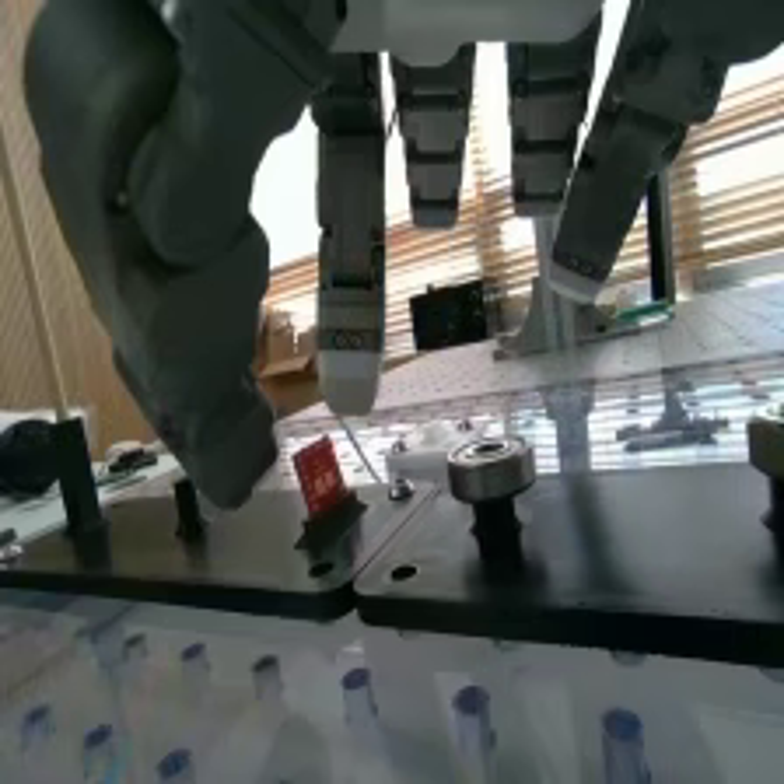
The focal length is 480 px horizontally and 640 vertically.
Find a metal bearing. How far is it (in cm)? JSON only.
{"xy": [484, 470], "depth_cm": 12.2}
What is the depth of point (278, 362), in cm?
343.2
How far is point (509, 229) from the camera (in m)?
2.623
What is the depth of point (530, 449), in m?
0.126
